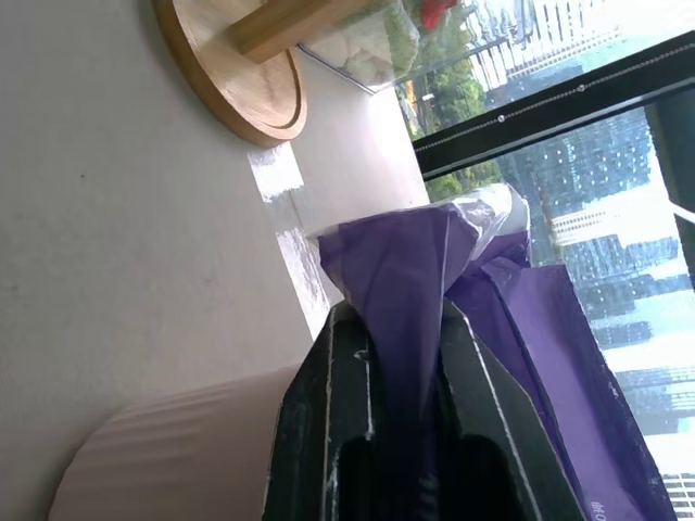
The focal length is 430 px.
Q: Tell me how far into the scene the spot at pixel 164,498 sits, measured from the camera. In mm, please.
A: 107 millimeters
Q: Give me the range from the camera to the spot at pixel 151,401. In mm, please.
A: 150 millimeters
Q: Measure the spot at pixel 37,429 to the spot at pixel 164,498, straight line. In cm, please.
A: 4.6 centimeters
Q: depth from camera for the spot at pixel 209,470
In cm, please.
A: 10.3 centimeters
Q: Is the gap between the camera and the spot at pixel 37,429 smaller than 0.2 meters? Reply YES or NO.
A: YES
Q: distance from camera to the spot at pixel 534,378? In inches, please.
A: 4.2 inches
